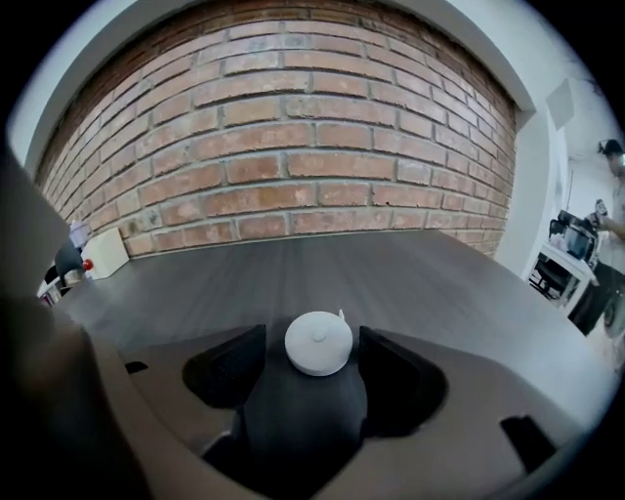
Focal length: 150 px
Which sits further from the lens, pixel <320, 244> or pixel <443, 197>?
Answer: Pixel <443, 197>.
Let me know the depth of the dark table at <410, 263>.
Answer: 218 mm.
